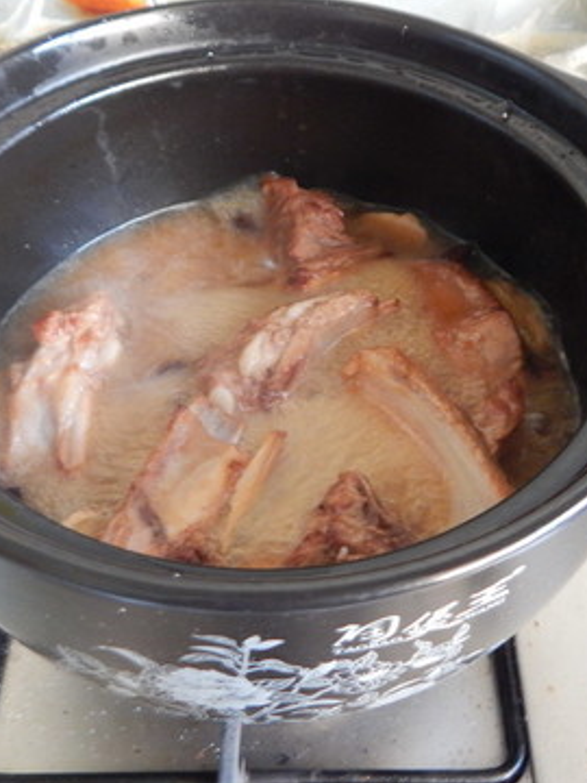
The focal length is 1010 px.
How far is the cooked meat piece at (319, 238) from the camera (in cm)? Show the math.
Endpoints: (279, 175), (323, 280)
Physical size ≈ 3.7 cm
Size in the image = √((323 - 279)² + (280 - 175)²) = 114 px
Distance = focal length × physical size / size in the image = 1010 × 3.7 / 114 = 32.8 cm
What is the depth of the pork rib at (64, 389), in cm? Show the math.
Endpoints: (88, 298), (27, 476)
Physical size ≈ 5.3 cm
Size in the image = √((88 - 27)² + (476 - 298)²) = 188 px
Distance = focal length × physical size / size in the image = 1010 × 5.3 / 188 = 28.5 cm
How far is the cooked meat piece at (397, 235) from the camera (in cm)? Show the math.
Endpoints: (352, 227), (431, 238)
Physical size ≈ 2.6 cm
Size in the image = √((431 - 352)² + (238 - 227)²) = 80 px
Distance = focal length × physical size / size in the image = 1010 × 2.6 / 80 = 32.8 cm
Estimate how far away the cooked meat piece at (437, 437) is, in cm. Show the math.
Endpoints: (366, 350), (487, 509)
Physical size ≈ 5.4 cm
Size in the image = √((487 - 366)² + (509 - 350)²) = 200 px
Distance = focal length × physical size / size in the image = 1010 × 5.4 / 200 = 27.3 cm
